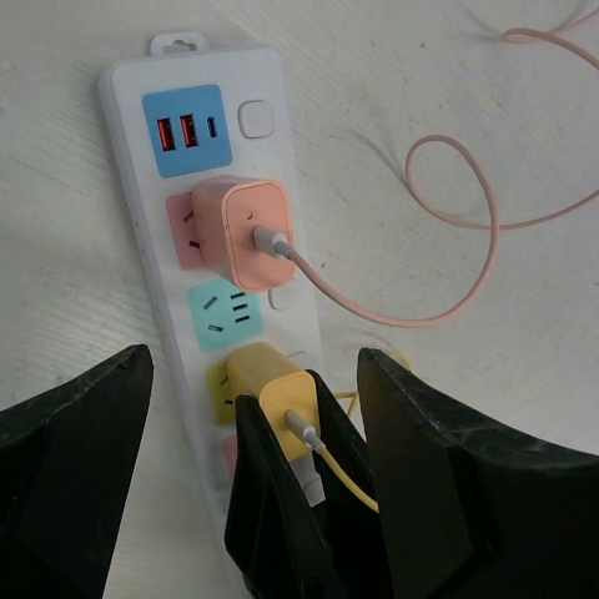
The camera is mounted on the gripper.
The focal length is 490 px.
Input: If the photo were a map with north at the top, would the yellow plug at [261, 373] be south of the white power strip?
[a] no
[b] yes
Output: [b]
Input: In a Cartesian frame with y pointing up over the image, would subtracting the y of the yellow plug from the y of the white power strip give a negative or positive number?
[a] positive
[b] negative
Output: [a]
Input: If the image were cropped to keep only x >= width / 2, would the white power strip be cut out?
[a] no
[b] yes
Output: [b]
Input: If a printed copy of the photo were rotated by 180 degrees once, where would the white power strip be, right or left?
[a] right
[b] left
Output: [a]
